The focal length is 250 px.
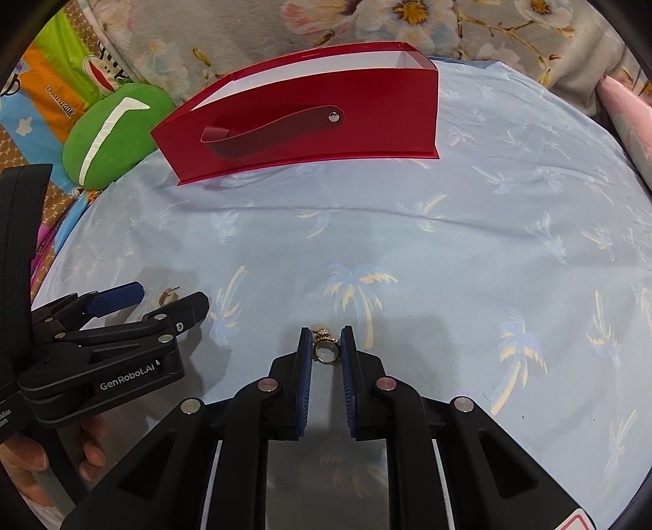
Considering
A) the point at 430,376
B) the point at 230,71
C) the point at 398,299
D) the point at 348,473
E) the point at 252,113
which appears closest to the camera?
the point at 348,473

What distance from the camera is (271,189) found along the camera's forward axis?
0.745 feet

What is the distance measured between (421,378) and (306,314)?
2.85 inches

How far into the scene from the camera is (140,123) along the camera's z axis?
1.417 feet

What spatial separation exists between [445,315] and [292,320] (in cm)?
8.6

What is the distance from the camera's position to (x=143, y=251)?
0.713 feet

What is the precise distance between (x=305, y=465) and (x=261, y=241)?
5.96 inches

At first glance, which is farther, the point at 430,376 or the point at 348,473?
the point at 430,376

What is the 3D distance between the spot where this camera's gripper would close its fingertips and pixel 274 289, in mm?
52

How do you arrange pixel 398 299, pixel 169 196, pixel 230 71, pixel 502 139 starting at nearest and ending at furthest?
pixel 398 299
pixel 502 139
pixel 169 196
pixel 230 71

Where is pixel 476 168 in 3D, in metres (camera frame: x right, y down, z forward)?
(0.144, -0.102, 0.199)

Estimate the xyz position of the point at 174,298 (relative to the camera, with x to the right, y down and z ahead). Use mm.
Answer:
(-119, 19, 169)

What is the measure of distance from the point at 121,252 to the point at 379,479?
33.3 cm

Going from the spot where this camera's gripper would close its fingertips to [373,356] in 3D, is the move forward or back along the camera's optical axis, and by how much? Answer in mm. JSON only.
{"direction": "back", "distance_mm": 33}

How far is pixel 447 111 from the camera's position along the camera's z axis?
28.4cm

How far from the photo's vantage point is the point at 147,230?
24.1 cm

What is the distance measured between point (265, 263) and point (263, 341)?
0.186 feet

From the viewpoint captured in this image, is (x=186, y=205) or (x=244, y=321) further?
(x=186, y=205)

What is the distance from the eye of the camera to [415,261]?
0.490ft

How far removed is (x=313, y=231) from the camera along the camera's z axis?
178 mm

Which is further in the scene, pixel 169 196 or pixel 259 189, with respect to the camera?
pixel 169 196

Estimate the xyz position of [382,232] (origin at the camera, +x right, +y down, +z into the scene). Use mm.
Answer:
(37, -28, 166)

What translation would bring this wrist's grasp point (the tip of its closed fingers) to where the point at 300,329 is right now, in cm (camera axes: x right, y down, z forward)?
(-1.7, -0.5, 1.0)

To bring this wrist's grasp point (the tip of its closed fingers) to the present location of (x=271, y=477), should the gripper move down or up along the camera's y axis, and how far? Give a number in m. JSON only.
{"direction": "down", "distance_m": 0.064}

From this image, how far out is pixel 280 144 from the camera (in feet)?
0.764

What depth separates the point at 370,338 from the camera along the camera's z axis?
12.8 centimetres

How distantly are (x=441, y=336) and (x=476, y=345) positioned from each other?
2.1cm
